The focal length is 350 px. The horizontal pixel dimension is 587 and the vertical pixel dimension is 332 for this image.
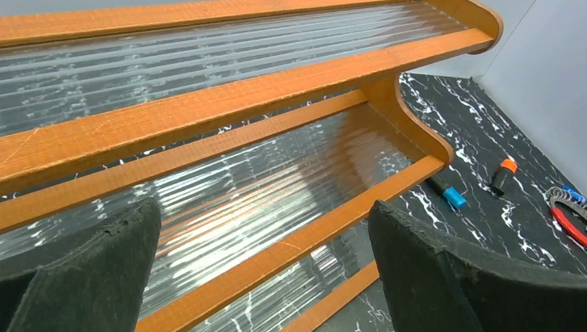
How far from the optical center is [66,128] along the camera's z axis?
0.127 meters

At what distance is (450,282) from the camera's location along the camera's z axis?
86 millimetres

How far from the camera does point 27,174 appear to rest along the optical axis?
11.1 cm

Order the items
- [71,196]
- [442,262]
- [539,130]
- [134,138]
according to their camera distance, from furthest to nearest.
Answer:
1. [539,130]
2. [71,196]
3. [134,138]
4. [442,262]

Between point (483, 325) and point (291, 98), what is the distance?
139mm

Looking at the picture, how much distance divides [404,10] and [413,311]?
0.301m

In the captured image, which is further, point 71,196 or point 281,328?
point 281,328

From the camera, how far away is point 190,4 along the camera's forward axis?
0.713 ft

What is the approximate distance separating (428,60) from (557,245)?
1.740ft

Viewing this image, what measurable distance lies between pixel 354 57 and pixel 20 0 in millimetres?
651

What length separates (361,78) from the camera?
0.222 m

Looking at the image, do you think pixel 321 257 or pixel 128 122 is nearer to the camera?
pixel 128 122

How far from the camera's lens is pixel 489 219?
611mm

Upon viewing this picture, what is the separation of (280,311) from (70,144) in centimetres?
33.6

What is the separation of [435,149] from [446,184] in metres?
0.235

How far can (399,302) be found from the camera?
0.385 ft

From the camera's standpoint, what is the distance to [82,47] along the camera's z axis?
170mm

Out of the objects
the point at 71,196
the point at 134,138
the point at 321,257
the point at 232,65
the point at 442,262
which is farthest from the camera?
the point at 321,257

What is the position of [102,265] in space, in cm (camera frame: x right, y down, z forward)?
(-5.4, 2.8, 9.4)

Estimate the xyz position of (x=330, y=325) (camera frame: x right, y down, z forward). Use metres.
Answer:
(0.042, 0.184, 0.408)

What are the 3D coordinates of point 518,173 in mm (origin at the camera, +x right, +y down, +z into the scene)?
(453, 14, 731)

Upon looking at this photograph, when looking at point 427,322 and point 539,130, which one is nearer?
point 427,322

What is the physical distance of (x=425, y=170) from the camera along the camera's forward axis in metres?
0.392
